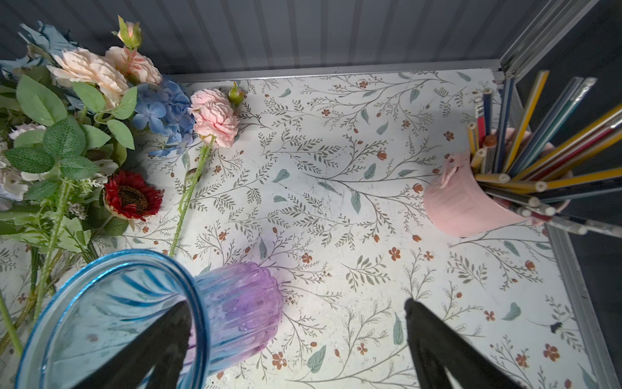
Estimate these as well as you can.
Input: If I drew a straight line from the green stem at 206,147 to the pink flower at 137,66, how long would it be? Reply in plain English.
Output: That's roughly 13.5 cm.
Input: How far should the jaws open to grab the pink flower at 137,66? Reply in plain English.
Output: Roughly 3.4 cm.
